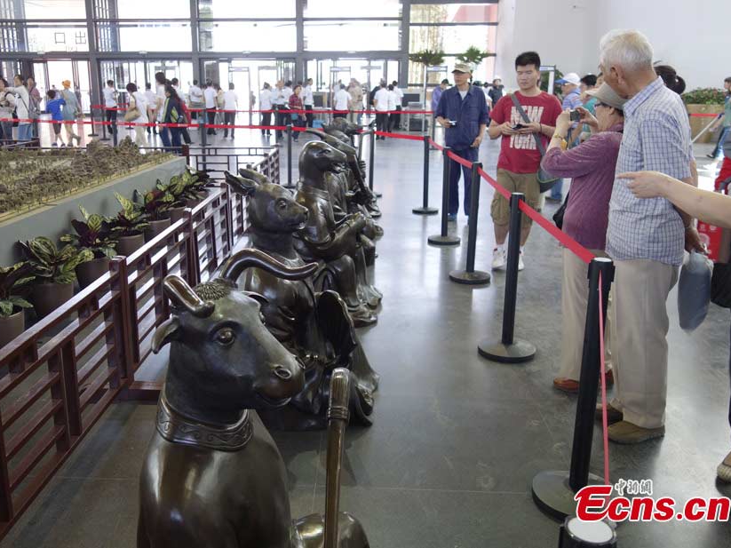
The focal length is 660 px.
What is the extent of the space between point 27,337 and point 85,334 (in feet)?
7.69

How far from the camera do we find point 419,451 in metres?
3.32

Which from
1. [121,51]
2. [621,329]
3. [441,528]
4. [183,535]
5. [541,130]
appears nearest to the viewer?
[183,535]

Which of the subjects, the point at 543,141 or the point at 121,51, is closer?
the point at 543,141

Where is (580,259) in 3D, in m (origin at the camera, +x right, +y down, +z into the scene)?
(1.17, -0.08, 3.63)

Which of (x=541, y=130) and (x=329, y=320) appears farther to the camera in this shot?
(x=541, y=130)

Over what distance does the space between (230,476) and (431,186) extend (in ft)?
34.9

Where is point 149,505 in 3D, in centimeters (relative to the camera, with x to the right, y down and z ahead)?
(-49, 53, 151)

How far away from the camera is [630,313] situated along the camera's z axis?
3.18 m

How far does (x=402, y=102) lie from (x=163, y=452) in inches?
924

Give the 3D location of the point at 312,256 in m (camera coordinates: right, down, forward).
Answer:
(-0.35, -0.12, 4.32)

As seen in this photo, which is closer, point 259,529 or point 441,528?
point 259,529

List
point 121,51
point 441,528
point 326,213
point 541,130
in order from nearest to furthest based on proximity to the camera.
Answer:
point 441,528 → point 326,213 → point 541,130 → point 121,51

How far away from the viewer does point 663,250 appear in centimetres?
305

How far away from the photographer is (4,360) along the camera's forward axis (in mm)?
2419

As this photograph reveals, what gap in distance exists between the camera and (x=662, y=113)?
9.56 ft

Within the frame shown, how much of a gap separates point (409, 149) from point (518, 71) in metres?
12.4

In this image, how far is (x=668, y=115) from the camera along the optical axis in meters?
2.92

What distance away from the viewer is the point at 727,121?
13564mm

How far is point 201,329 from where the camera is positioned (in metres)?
1.51

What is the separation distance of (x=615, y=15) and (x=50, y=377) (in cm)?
2515

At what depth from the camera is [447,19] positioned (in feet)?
95.4

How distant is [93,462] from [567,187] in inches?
401
